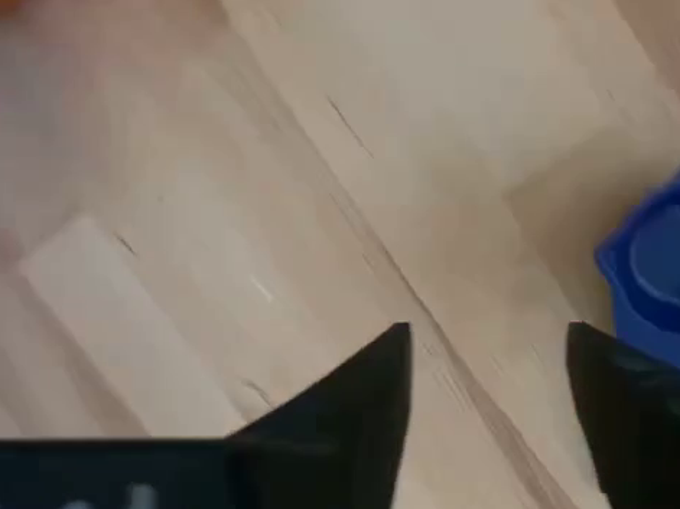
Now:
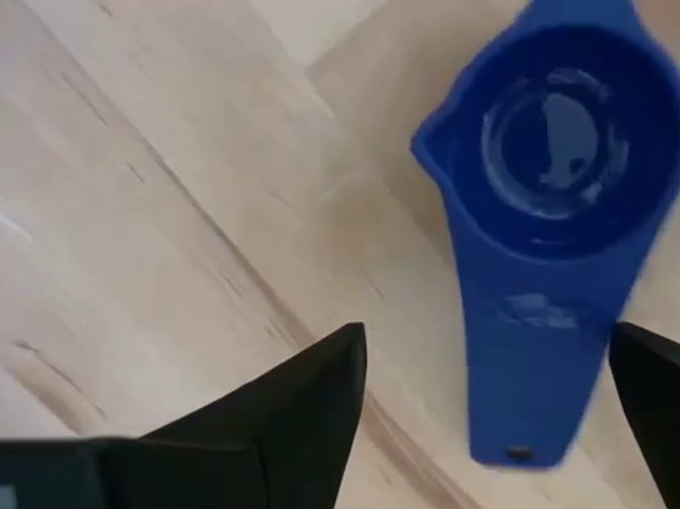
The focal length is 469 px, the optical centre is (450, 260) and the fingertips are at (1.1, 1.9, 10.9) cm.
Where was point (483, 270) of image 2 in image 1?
[634, 341]
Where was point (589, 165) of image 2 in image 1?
out of view
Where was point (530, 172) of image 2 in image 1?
[666, 273]
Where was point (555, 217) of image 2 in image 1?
out of view
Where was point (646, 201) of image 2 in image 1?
out of view
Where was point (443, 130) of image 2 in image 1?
[615, 246]
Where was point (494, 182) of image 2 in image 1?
[638, 278]
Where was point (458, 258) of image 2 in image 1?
[617, 328]
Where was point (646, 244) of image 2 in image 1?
out of view
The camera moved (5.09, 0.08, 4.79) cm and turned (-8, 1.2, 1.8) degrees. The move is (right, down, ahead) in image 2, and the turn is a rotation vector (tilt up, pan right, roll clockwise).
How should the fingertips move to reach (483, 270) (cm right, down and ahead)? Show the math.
In image 1: (634, 341)
Lens distortion: small
Corrected for the turn = (634, 341) rotated by (8, -1.2, -1.8) degrees = (622, 269)
Shift in x = 622 - 483 = 139 px
Pixels from centre = 622 - 450 = 172 px
Depth = (focal length * move right - pixels from centre * move ahead) / shift = (469 * 5.09 - 172 * 4.79) / 139 = (2387.21 - 823.88) / 139 = 1563.33 / 139 = 11.2 cm
Right of the camera = (x - centre x) * depth / focal length = (483 - 450) * 11.2 / 469 = 0.8 cm
Down from the camera = (y - centre y) * depth / focal length = (270 - 260) * 11.2 / 469 = 0.2 cm
Offset = (right, down, depth) - fingertips = (0.8, 0.2, 11.2) - (1.1, 1.9, 10.9) = (-0.3, -1.7, 0.3) cm
Between the fingers? maybe
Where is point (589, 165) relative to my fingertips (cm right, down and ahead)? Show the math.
In image 1: out of view, so can't triangulate
Depth by eye ~ 11.4 cm
Right of the camera = (x - centre x) * depth / focal length = (589 - 450) * 11.4 / 469 = 3.4 cm
Down from the camera = (y - centre y) * depth / focal length = (165 - 260) * 11.4 / 469 = -2.3 cm
Offset = (right, down, depth) - fingertips = (3.4, -2.3, 11.4) - (1.1, 1.9, 10.9) = (2.3, -4.2, 0.5) cm
Between the fingers? no
